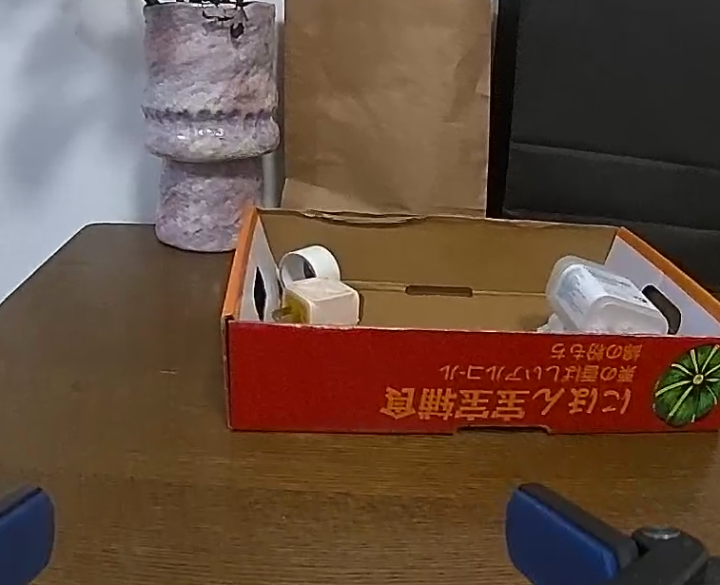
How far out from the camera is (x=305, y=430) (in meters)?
0.405

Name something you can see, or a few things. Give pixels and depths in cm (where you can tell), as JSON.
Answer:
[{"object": "black paper bag", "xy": [616, 98], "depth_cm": 62.8}, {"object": "brown paper bag", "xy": [384, 98], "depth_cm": 67.4}, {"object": "clear plastic container", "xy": [593, 293]}, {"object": "brown wooden table", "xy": [189, 518], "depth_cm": 32.6}, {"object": "red cardboard box", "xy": [476, 384], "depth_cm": 39.8}, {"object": "cream cube-shaped plug", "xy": [323, 304], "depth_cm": 50.5}]

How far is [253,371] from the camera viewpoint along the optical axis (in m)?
0.384

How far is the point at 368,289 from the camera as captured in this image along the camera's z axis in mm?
610

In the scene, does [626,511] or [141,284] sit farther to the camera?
[141,284]

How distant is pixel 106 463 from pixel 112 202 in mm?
486

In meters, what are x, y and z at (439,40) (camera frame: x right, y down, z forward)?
(0.081, -0.244, 0.657)

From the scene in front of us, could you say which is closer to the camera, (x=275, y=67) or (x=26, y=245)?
(x=275, y=67)

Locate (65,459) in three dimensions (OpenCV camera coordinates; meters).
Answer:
(-0.161, 0.092, 0.358)

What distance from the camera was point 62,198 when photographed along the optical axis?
0.775 m

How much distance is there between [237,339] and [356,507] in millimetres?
109

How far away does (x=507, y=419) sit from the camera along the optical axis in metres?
0.410

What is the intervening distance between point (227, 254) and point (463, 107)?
27.2cm

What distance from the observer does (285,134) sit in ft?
2.323

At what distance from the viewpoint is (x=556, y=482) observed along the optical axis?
0.375 meters

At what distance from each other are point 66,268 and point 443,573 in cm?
46.8

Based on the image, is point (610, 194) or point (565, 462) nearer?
point (565, 462)

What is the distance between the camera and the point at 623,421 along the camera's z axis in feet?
1.377
